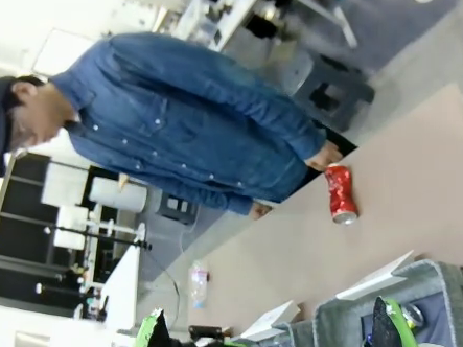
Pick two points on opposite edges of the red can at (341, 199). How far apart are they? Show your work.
True size ≈ 13.3 cm
Endpoints: (335, 164), (346, 224)
Size in pixels = √((346 − 335)² + (224 − 164)²) = 61 px
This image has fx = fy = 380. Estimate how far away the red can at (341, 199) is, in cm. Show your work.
Distance = focal length × true size ÷ size in pixels = 380 × 13.3 ÷ 61 = 82.9 cm
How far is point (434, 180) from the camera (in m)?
0.63
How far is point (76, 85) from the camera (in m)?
0.77
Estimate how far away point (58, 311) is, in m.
5.59
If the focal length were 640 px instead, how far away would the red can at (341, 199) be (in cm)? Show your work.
Distance = focal length × true size ÷ size in pixels = 640 × 13.3 ÷ 61 = 139.5 cm
